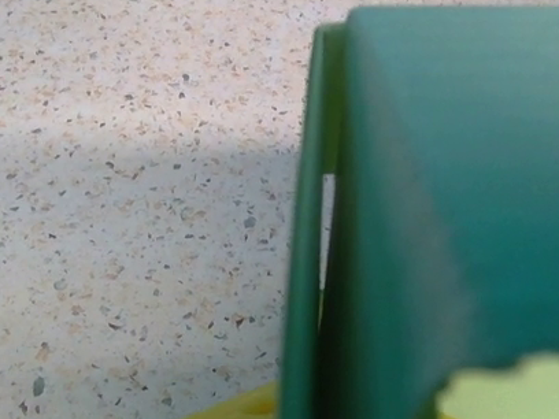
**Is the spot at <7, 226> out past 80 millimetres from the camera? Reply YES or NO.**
YES

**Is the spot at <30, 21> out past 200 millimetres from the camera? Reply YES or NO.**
YES

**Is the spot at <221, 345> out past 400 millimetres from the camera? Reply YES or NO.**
NO

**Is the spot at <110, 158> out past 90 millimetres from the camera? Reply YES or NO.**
YES

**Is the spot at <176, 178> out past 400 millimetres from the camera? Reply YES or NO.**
NO

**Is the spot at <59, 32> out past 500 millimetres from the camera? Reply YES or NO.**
NO

